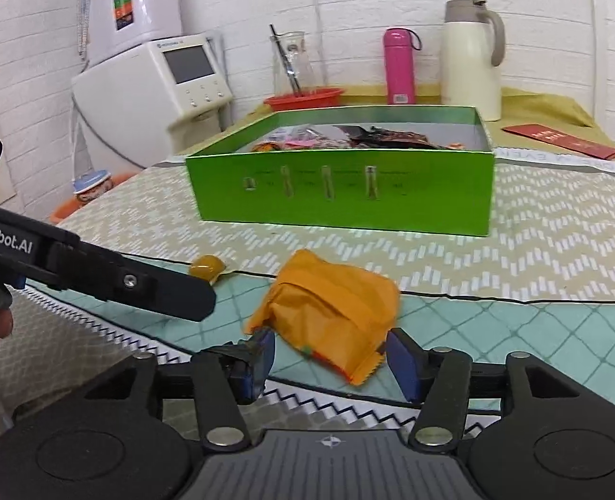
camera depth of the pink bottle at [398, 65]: 0.67 meters
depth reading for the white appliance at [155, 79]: 0.72 meters
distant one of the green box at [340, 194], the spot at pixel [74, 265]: the green box at [340, 194]
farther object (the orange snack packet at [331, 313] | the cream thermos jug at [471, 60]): the cream thermos jug
